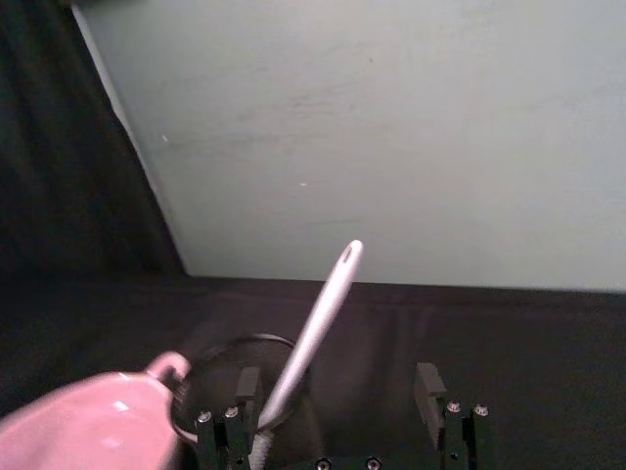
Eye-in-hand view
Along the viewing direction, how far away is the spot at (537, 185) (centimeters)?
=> around 65.0 cm
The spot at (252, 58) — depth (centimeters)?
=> around 72.5 cm
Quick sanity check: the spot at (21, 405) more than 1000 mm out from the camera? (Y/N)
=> N
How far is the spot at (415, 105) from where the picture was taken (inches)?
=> around 26.0 in
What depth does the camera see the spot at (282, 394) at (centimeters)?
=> around 24.0 cm
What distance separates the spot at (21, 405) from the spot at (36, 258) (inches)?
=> around 21.0 in
